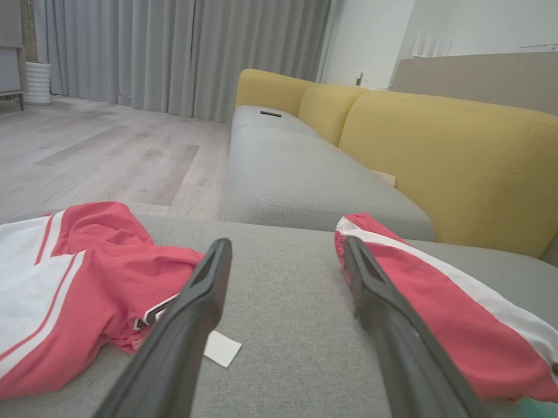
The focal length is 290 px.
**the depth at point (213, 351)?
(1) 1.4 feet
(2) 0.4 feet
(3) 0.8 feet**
(3)

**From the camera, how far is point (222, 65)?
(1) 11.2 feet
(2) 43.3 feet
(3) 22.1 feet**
(1)

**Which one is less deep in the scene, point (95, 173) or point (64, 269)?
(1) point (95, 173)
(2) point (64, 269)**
(2)

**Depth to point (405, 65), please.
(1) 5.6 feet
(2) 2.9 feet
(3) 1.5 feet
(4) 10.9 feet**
(1)

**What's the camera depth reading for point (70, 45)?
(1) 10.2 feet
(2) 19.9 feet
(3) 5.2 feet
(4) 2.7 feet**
(1)

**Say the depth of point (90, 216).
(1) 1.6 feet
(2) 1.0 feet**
(2)

